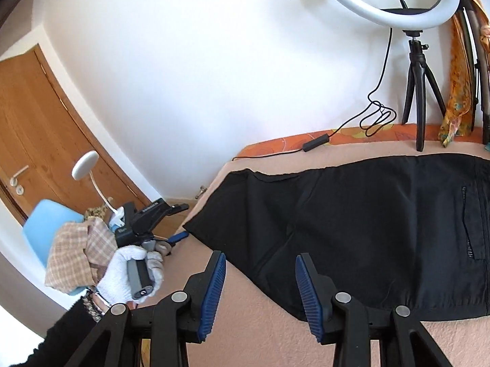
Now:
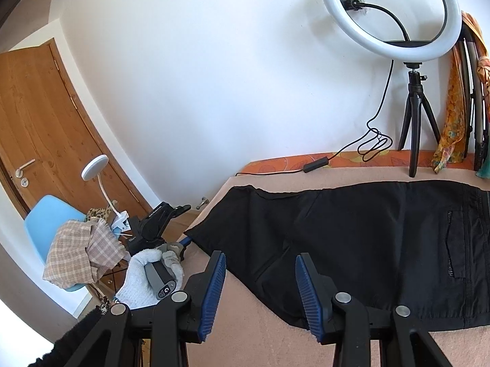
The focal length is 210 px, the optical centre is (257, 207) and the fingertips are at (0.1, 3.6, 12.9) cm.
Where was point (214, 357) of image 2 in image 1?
[216, 357]
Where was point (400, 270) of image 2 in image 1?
[417, 253]
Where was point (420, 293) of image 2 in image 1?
[440, 278]
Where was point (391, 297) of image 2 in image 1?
[409, 283]
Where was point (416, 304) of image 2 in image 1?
[437, 291]
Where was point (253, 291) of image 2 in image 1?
[256, 284]
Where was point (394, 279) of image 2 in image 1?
[411, 262]
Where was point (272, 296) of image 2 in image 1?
[277, 289]
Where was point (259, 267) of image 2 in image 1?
[262, 257]
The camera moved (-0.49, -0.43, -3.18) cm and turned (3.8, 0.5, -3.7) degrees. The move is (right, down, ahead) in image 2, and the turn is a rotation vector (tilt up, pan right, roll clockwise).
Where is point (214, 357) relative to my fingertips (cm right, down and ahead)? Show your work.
Same point in image 1: (216, 357)
Lens distortion: significant, but it mostly cancels in the depth
Corrected for the turn = (216, 357) rotated by (-3.8, -0.5, 3.7) degrees = (201, 376)
Shift in y = 376 - 357 = 19 px
Pixels from centre = 376 - 207 = 169 px
Depth = (focal length * move down - pixels from centre * move ahead) / shift = (210 * (-0.43) - 169 * (-3.18)) / 19 = (-90.3 - (-537.42)) / 19 = 447.12 / 19 = 23.5 cm
Right of the camera: about -6.1 cm
Down from the camera: about 21.3 cm
From the fingertips = (right, down, depth) - fingertips = (-6.1, 21.3, 23.5) - (0.1, 3.6, 12.9) = (-6.2, 17.7, 10.6) cm
Would closing now pinch that exact spot? no
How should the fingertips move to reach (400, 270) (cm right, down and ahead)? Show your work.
Same point in image 1: (417, 253)
Lens distortion: too large to triangulate
Estimated depth: about 21.9 cm
Right of the camera: about 18.7 cm
Down from the camera: about 8.3 cm
From the fingertips = (right, down, depth) - fingertips = (18.7, 8.3, 21.9) - (0.1, 3.6, 12.9) = (18.6, 4.7, 9.0) cm
Would closing now pinch that exact spot? no
